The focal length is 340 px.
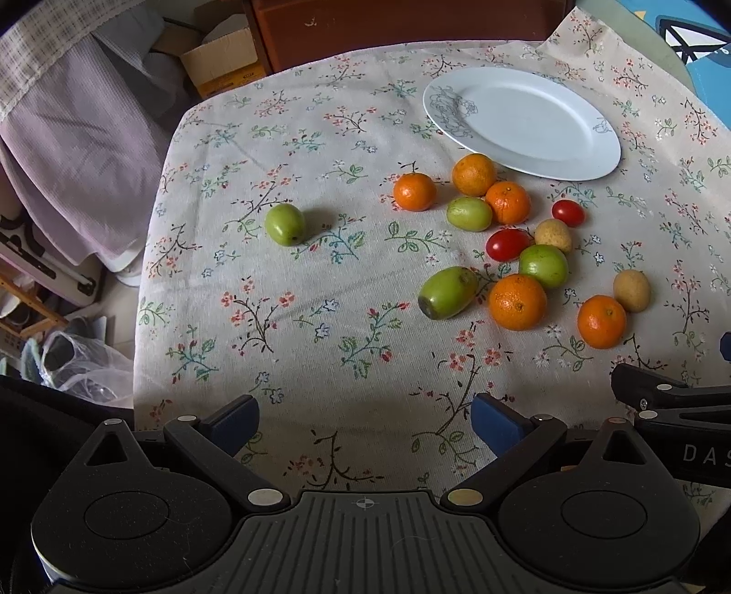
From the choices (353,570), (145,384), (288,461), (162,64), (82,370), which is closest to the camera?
(353,570)

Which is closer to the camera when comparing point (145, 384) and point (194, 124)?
point (145, 384)

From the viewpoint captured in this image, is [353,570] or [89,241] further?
[89,241]

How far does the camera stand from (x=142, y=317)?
0.226 metres

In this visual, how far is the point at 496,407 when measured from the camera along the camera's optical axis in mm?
117

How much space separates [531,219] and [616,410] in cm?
14.8

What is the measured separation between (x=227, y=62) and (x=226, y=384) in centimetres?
52.0

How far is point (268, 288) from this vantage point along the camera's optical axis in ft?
0.743

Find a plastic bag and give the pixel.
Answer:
(87, 365)

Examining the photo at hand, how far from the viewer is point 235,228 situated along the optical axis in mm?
255

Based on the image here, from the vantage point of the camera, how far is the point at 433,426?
177mm

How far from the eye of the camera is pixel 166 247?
0.251m

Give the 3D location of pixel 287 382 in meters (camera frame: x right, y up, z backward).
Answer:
(-0.047, -0.039, -0.196)

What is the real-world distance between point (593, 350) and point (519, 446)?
5.72 inches

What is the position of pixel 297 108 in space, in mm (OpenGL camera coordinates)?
(-77, 231, -323)

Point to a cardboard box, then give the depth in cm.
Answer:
(224, 60), 40.2 cm

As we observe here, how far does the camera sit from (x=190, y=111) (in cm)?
34.7

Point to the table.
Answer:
(273, 320)

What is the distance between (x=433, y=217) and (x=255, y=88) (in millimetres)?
312

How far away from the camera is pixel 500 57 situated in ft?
1.123
